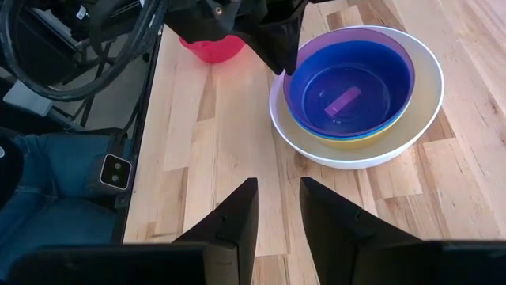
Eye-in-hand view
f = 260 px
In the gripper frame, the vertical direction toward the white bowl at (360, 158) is down.
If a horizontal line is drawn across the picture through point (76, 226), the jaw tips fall above it.
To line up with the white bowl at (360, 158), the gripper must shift right.
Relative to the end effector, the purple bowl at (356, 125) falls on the right.
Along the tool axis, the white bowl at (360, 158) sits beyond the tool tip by 11 cm.
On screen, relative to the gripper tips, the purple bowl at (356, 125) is higher.
